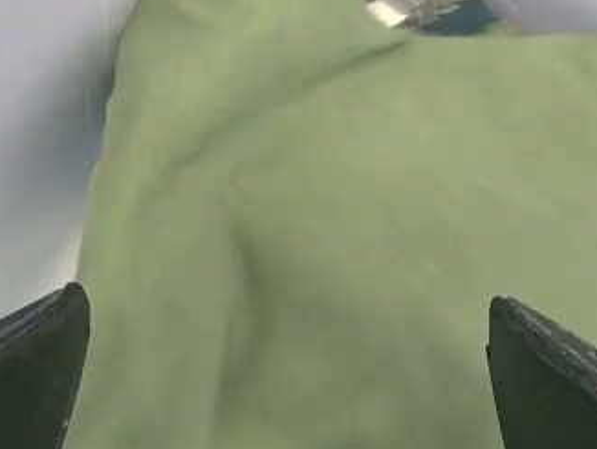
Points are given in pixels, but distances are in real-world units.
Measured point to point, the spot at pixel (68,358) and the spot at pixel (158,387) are 85 mm apart.
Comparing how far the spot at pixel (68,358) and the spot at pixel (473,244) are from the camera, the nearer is the spot at pixel (68,358).
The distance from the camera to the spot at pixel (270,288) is 232 mm.
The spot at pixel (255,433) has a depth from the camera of 224 mm.
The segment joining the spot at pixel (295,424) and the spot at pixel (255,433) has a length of 13 mm.
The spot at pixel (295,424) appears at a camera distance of 224 mm.
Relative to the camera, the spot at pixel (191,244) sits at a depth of 230 mm.
